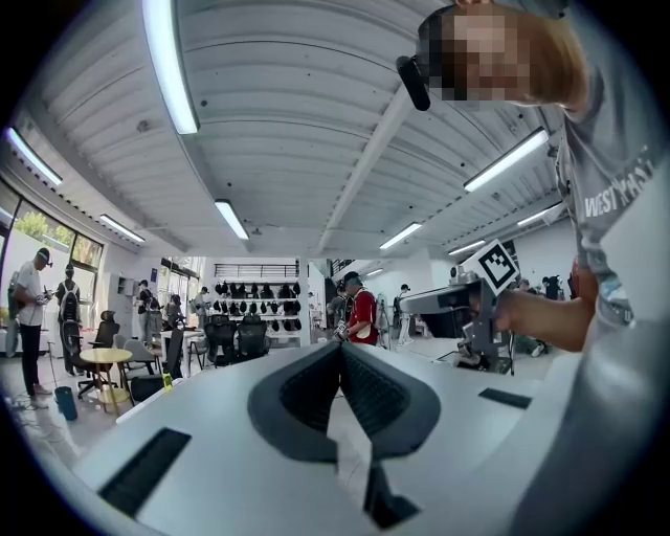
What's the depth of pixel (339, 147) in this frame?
1.5 m

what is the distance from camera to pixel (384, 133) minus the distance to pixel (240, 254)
-2.8 m

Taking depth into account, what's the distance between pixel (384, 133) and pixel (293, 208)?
1.9 m

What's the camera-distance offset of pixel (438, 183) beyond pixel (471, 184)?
0.5 m

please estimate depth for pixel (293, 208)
2.6 m

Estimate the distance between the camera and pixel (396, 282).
5.5 m

